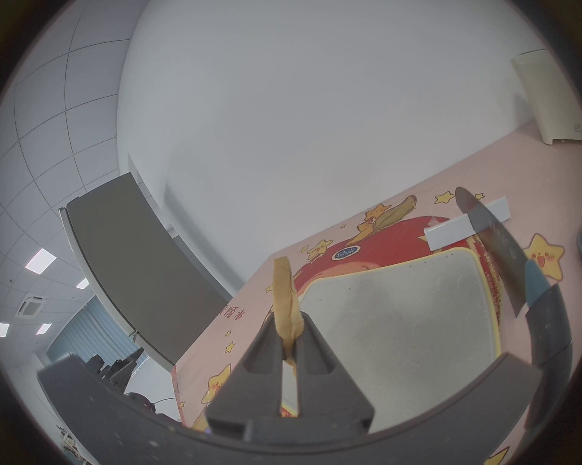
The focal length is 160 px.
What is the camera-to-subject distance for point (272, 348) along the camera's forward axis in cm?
5.9

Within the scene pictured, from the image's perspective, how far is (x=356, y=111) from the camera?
29.8 cm

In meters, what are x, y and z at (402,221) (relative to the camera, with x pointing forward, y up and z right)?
(0.252, 0.019, 0.206)

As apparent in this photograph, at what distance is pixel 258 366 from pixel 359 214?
444mm

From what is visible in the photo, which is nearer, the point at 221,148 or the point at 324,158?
the point at 324,158

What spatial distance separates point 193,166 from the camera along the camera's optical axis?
2.173ft

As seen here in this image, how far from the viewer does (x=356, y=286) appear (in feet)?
0.679

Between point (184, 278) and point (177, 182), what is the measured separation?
1.887ft

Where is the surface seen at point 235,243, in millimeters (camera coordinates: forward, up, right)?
(816, -60, -291)

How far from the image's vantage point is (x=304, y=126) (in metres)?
0.376

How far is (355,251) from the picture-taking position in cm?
29.1

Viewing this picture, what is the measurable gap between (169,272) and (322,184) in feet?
2.809

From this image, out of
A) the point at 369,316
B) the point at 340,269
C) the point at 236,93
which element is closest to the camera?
the point at 369,316

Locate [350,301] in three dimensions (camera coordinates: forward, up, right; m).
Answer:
(0.190, -0.093, 0.079)

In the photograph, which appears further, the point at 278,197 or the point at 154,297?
the point at 154,297

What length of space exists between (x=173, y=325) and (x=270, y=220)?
739 mm

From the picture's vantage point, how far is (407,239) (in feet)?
0.683

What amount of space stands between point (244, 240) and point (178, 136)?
641mm

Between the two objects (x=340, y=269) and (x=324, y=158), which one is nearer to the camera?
(x=340, y=269)

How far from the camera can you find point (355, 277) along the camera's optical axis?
22.4cm

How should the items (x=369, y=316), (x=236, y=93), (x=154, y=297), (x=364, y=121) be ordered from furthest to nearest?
(x=154, y=297) → (x=236, y=93) → (x=364, y=121) → (x=369, y=316)

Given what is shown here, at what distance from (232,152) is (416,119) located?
573mm

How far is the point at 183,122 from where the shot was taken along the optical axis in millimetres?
548
